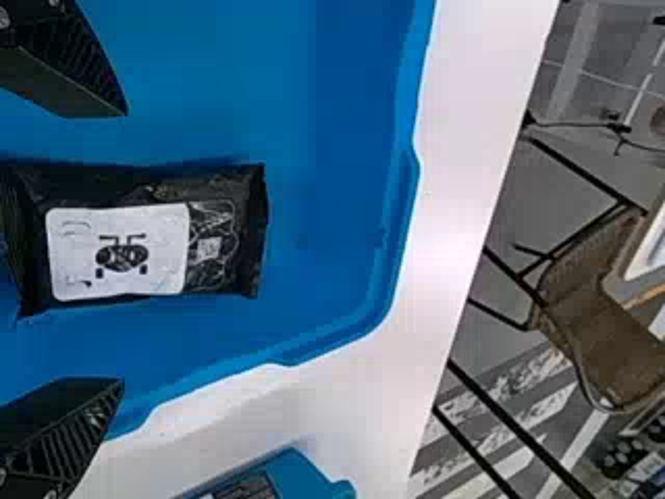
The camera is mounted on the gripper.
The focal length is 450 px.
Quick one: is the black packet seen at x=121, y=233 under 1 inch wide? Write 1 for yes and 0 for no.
0
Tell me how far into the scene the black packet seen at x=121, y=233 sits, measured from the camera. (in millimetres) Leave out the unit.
228
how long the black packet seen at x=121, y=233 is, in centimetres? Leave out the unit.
13.5
